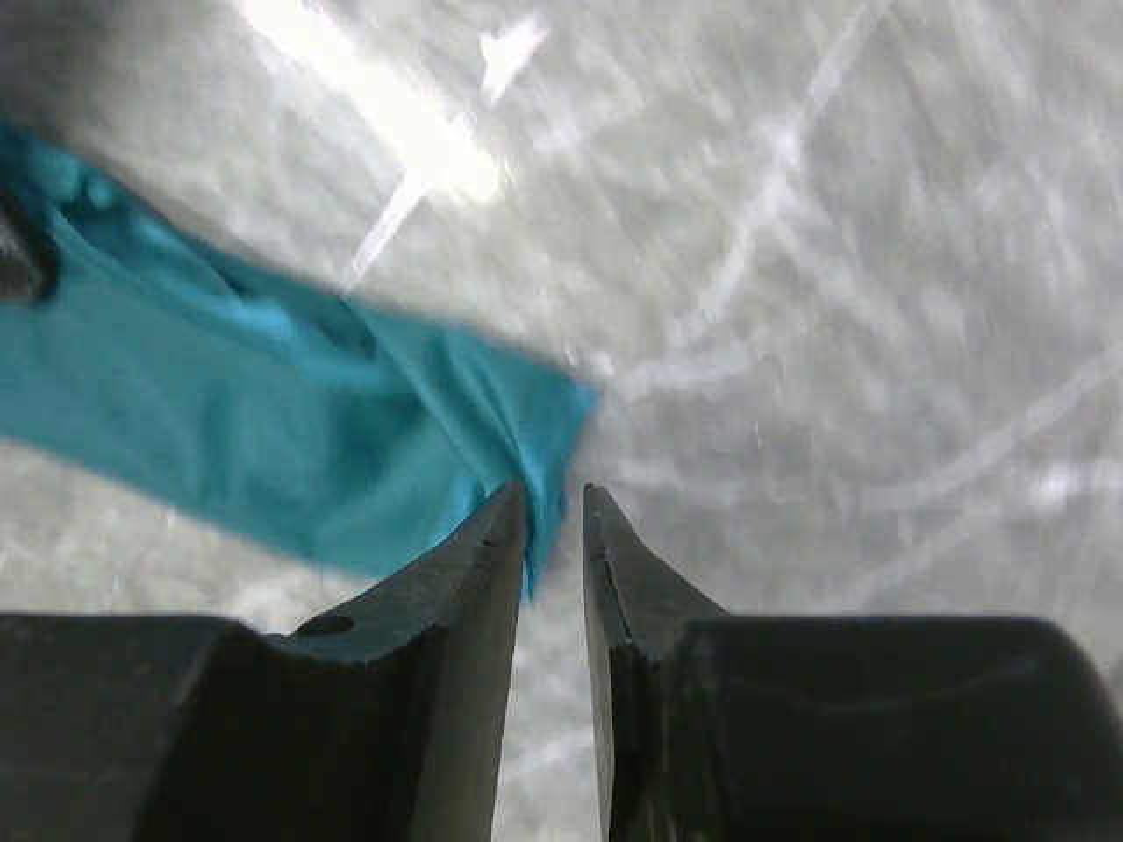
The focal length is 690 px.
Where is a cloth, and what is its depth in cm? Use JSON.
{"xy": [329, 428], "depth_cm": 20.6}
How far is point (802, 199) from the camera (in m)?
0.214
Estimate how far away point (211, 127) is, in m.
0.198
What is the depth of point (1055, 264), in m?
0.224
